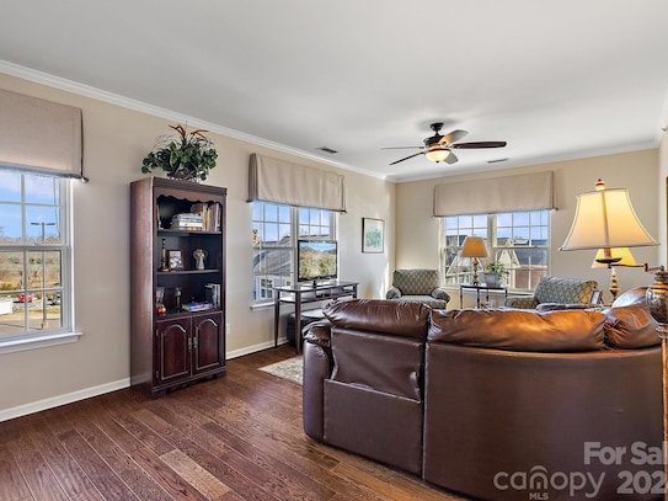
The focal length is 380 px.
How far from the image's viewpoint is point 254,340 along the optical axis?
14.9 ft

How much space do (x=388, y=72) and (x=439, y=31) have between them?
561 mm

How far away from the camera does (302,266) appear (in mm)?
5009

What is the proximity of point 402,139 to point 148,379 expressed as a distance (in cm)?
367

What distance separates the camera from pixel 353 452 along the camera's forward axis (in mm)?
2279

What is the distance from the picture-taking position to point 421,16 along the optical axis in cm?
221

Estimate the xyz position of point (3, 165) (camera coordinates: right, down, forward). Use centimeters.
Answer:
(-235, -60, 260)

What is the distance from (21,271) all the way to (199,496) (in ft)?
7.34

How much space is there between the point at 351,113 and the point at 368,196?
273 cm

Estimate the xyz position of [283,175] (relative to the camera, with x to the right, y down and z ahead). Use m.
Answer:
(-0.64, -0.94, 4.76)

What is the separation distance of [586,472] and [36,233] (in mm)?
3831

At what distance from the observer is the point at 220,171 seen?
4131 mm

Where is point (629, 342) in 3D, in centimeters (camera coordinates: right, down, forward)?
(135, 42, 180)

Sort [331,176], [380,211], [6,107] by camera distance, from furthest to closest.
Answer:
[380,211]
[331,176]
[6,107]

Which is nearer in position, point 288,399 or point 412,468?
point 412,468

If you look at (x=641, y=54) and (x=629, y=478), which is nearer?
(x=629, y=478)

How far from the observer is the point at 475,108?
143 inches

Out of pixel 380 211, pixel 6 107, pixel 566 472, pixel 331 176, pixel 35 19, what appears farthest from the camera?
pixel 380 211

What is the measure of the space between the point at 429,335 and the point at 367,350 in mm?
386

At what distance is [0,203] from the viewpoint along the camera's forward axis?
8.90 ft

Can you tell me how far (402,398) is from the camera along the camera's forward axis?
6.70 feet

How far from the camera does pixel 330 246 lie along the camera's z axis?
5.48 metres

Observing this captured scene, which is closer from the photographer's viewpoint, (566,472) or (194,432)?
(566,472)
